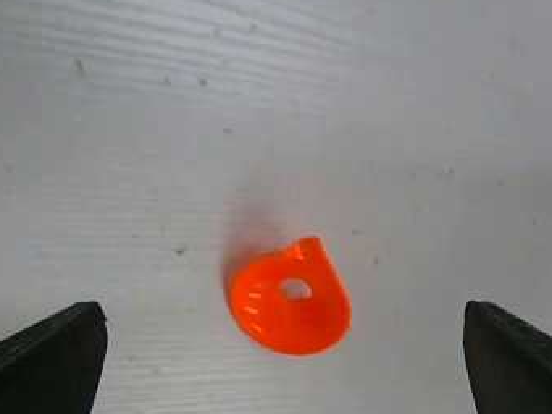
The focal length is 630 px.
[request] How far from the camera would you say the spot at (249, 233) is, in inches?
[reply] 9.9 inches
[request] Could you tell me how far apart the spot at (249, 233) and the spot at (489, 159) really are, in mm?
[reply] 135 millimeters
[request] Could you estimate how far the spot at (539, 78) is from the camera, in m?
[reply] 0.321 meters
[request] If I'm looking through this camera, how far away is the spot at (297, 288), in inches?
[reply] 10.0 inches
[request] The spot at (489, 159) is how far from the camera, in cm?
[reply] 31.1 centimeters
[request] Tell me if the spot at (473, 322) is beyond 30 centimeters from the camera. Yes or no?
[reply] no
